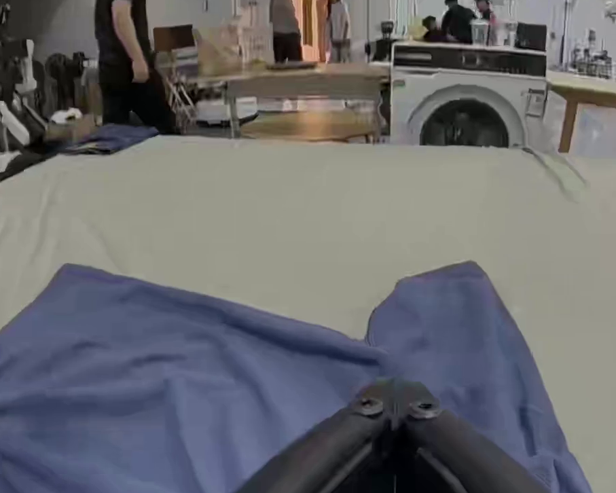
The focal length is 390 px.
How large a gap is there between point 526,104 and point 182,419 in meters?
1.40

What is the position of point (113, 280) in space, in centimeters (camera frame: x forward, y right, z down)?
(48.1, -26.0, 4.8)

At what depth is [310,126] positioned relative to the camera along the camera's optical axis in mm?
1885

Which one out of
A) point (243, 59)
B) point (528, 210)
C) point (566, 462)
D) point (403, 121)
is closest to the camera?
point (566, 462)

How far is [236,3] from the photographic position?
539.7 cm

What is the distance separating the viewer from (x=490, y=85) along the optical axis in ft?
3.88

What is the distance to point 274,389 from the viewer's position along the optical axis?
315 millimetres

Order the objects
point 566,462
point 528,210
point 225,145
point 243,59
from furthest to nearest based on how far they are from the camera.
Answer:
point 243,59 > point 225,145 > point 528,210 > point 566,462

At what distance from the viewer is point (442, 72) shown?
48.19 inches

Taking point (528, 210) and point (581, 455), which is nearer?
point (581, 455)

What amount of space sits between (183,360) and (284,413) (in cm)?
11.7

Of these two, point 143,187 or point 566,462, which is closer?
point 566,462

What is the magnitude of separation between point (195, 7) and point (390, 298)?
6.67 meters

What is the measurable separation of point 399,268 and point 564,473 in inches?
12.28

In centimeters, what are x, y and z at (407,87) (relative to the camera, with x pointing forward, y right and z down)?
(130.3, 35.0, -58.7)

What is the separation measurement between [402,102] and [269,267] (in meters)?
1.08

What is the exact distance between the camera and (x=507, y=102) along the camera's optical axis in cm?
119.3

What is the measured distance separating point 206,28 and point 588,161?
1.60m

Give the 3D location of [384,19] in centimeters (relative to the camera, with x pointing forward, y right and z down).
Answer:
(537.1, 109.2, -362.5)

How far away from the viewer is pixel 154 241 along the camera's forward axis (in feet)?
1.92

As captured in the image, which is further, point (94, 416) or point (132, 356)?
point (132, 356)

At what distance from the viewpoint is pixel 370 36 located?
5.55 m

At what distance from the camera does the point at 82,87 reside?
411.8 cm
